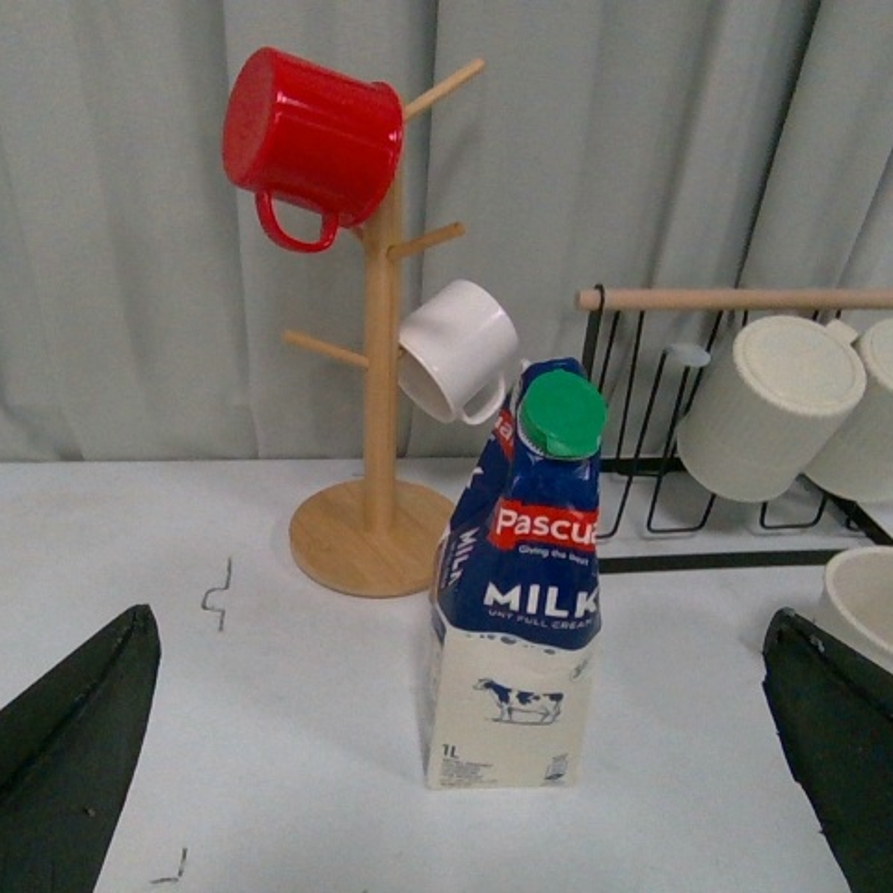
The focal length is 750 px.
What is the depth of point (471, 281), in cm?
51.6
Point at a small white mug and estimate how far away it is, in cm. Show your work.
Position in the image: (774, 399)
Edges: (702, 482), (836, 322)
Size in the image = sqrt((836 - 702)^2 + (482 - 322)^2) = 209 px
Real size: about 12.3 cm
Distance from the camera = focal length * real size / size in the image = 750 * 12.3 / 209 = 44.1 cm
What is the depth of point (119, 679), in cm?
8.7
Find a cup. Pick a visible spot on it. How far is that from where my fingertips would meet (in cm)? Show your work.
Where the fingertips would meet: at (444, 614), depth: about 10.2 cm
Cup: at (311, 134), depth: about 34.3 cm
Ahead = object depth - fingertip depth = 34.3 - 10.2 = 24.1 cm
Right of the fingertips: about -4.0 cm
Down from the fingertips: about -17.1 cm
Distance = sqrt(ahead^2 + right^2 + down^2) = sqrt(24.1^2 + (-4.0)^2 + (-17.1)^2) = 29.8 cm
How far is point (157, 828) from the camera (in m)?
0.34
